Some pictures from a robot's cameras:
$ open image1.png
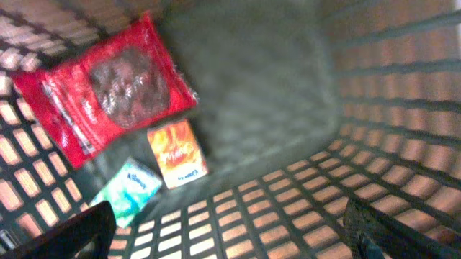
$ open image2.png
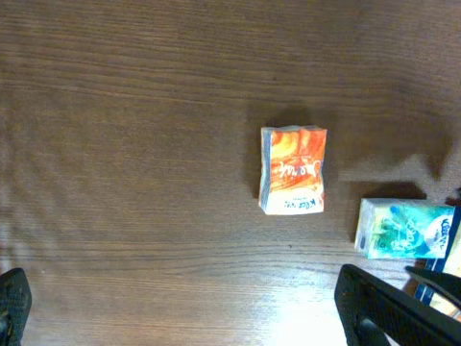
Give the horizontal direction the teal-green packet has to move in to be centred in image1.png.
right
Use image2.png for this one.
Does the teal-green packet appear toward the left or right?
right
